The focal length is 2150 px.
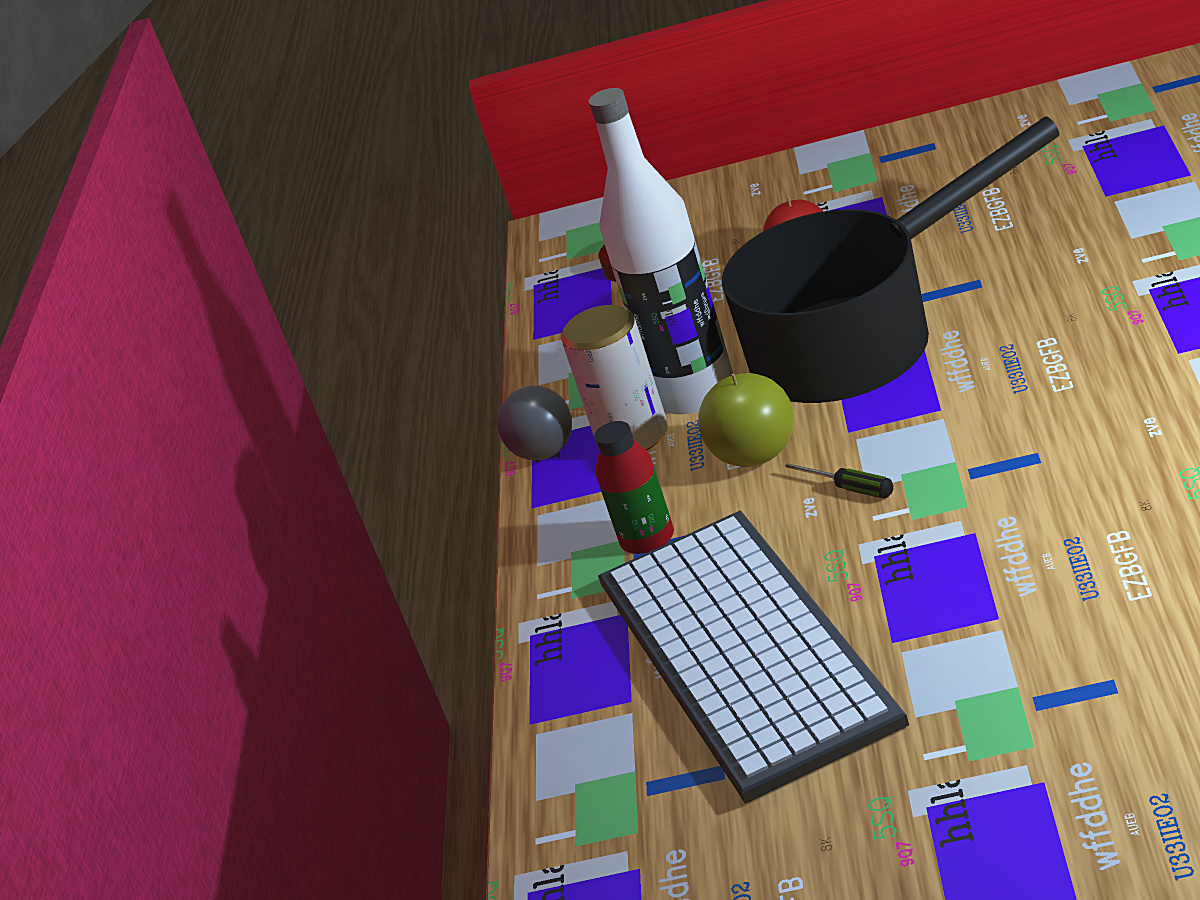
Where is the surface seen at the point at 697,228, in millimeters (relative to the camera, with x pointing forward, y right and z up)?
(2192, 100, 226)

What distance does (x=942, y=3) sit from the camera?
2302mm

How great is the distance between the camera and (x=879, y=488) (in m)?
1.733

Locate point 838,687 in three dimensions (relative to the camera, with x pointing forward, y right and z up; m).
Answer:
(1.550, 0.172, -0.171)

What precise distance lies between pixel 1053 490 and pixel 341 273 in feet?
7.651

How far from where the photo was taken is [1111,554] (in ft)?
5.288

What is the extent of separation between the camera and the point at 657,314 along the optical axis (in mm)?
1863

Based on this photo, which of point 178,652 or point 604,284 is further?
point 604,284

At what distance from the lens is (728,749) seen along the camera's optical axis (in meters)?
1.533

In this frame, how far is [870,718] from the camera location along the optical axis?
4.980 ft

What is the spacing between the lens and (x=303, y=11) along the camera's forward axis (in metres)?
4.968

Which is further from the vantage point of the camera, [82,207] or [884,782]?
[82,207]

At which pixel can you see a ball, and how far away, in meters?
(534, 422), 1.883 meters

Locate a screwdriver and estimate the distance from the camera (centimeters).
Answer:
(855, 481), 174.8 centimeters

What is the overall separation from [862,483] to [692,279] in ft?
0.812

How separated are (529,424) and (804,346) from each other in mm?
250

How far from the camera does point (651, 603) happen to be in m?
1.688

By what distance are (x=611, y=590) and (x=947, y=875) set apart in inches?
16.56

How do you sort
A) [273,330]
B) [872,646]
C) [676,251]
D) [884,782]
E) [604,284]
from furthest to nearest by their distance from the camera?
[273,330] → [604,284] → [676,251] → [872,646] → [884,782]
